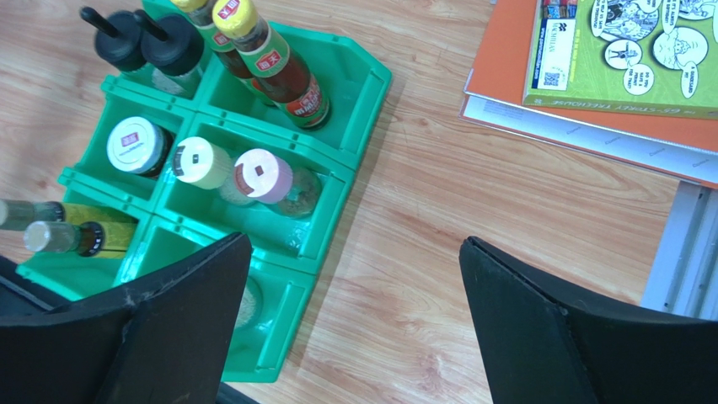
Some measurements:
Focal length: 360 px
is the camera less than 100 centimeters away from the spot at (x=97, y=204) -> yes
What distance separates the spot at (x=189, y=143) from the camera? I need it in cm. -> 35.5 centimeters
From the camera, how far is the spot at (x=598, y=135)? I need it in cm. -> 37.6 centimeters
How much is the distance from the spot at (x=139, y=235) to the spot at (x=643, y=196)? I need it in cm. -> 52.2 centimeters
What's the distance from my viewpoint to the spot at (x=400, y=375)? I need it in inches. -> 15.0 inches
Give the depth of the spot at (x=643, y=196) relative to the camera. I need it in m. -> 0.362 meters
